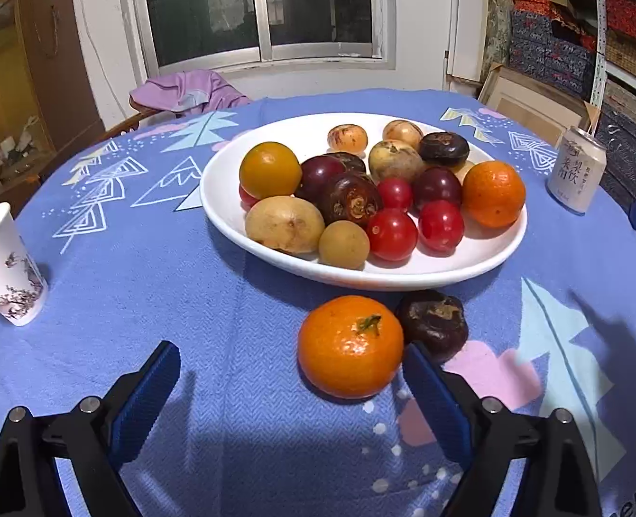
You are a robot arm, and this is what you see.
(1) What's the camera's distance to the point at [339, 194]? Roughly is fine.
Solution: 17 centimetres
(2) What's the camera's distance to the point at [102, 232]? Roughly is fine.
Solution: 22 centimetres
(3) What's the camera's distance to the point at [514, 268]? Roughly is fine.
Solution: 18 centimetres
